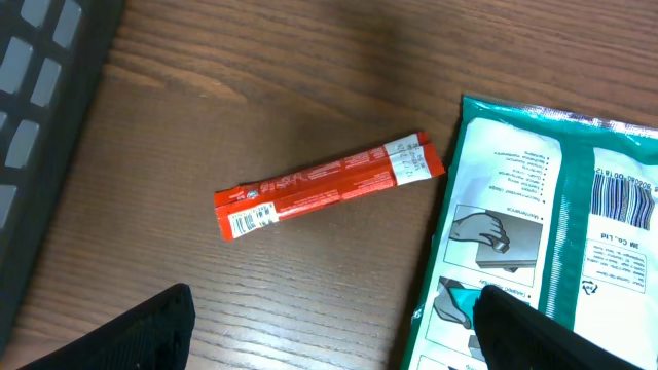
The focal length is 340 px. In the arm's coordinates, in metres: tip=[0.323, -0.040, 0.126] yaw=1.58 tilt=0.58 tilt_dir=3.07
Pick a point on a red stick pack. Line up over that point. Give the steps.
Red stick pack: pixel (254, 205)
Going straight down, the gripper lands at: (319, 258)
Gap right in the image ≈ -0.045 m
Gap up in the image ≈ 0.036 m
Image right, in the arm's axes = (cos(yaw), sin(yaw)) = (cos(1.58), sin(1.58)) = (-0.009, 1.000)
Image up, in the arm's axes = (-sin(yaw), cos(yaw)) = (-1.000, -0.009)
Move = gap right × image right + gap up × image up = -0.045 × (-0.009, 1.000) + 0.036 × (-1.000, -0.009) = (-0.036, -0.045) m
Target = tip + move = (0.323, -0.040) + (-0.036, -0.045) = (0.287, -0.085) m
Distance to move = √((-0.036)² + (-0.045)²) = 0.058 m
Lined up already (within 0.02 m)? 0.058 ≥ 0.02, so no
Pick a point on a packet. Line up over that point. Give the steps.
Packet: pixel (547, 234)
Going straight down, the gripper lands at: (319, 258)
Gap right in the image ≈ 0.135 m
Gap up in the image ≈ 0.018 m
Image right, in the arm's axes = (cos(yaw), sin(yaw)) = (cos(1.58), sin(1.58)) = (-0.009, 1.000)
Image up, in the arm's axes = (-sin(yaw), cos(yaw)) = (-1.000, -0.009)
Move = gap right × image right + gap up × image up = 0.135 × (-0.009, 1.000) + 0.018 × (-1.000, -0.009) = (-0.019, 0.135) m
Target = tip + move = (0.323, -0.040) + (-0.019, 0.135) = (0.304, 0.095) m
Distance to move = √((-0.019)² + 0.135²) = 0.136 m
Lined up already (within 0.02 m)? 0.136 ≥ 0.02, so no
